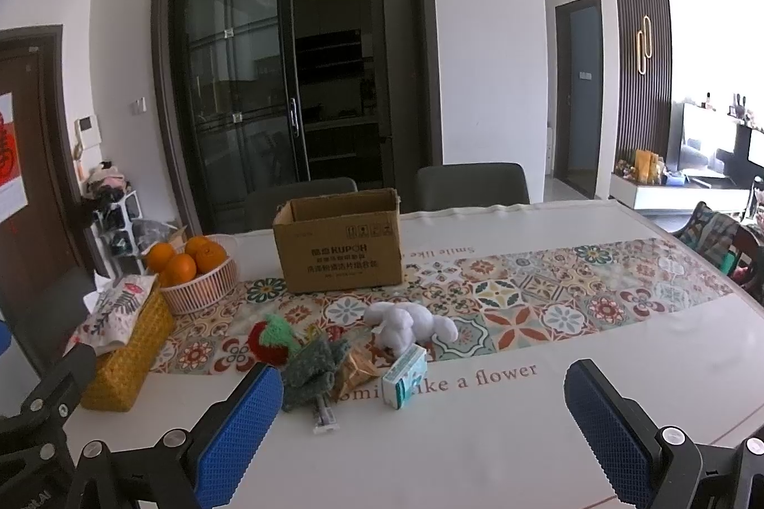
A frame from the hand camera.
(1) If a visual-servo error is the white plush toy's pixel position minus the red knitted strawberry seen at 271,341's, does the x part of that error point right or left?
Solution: right
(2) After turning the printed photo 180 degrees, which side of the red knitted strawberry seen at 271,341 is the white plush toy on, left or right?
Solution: left
